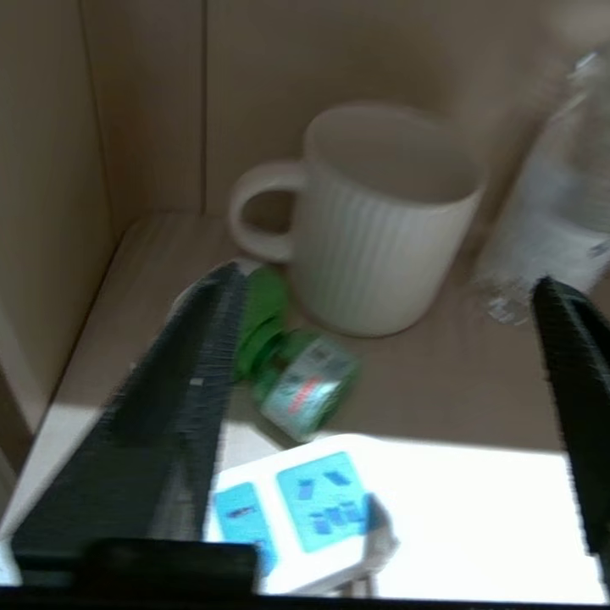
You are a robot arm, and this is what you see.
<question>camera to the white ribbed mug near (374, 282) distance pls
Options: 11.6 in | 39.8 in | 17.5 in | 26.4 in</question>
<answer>11.6 in</answer>
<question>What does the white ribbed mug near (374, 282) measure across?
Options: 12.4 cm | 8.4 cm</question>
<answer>12.4 cm</answer>
